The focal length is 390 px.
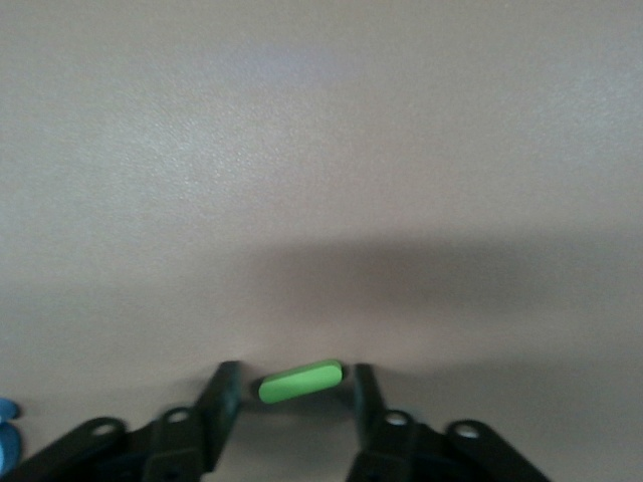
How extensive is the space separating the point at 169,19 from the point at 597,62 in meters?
0.163

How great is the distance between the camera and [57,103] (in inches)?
5.92

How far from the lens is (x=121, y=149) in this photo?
150mm

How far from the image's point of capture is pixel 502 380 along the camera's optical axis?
0.153 metres

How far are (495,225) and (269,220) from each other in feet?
0.285

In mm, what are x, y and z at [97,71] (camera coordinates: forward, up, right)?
(149, 66, -88)

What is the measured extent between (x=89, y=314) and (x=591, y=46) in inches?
8.64

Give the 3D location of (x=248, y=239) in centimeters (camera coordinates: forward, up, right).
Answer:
(15.1, 0.1, -2.9)

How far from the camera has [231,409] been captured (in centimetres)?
14.7

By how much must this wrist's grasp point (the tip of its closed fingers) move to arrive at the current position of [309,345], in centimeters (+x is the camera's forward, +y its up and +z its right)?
(-1.0, 1.9, 0.5)

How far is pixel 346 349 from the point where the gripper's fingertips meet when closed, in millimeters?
28

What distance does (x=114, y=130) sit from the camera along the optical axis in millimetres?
150

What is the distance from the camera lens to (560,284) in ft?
0.492

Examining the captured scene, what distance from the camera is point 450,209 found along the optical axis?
0.149 meters

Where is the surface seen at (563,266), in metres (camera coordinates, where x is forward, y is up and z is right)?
(0.150, -0.009, 0.093)

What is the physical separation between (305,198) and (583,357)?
126 millimetres

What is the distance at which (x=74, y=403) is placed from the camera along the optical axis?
157 millimetres

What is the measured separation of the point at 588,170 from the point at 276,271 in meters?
0.125

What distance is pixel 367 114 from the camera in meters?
0.147

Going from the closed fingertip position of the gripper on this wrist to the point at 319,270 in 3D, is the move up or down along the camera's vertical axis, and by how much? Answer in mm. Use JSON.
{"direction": "up", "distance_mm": 49}

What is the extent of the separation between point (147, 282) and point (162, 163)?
4.7 cm

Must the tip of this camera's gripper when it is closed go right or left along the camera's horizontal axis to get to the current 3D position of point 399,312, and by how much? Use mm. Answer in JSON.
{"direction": "right", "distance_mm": 40}
